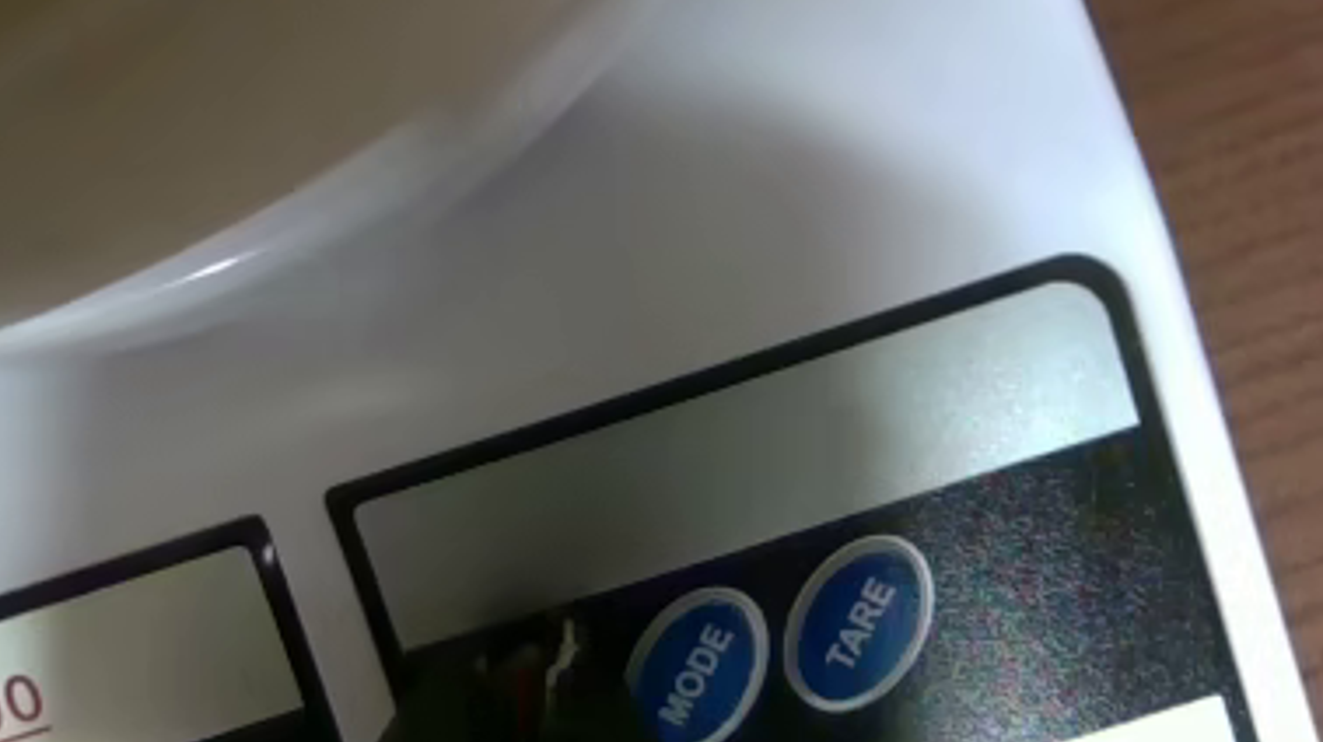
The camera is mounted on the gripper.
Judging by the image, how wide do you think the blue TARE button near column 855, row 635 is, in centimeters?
1.1 centimeters.
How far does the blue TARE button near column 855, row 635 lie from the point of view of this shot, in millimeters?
93 millimeters.
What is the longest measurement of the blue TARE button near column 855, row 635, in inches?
0.6 inches.
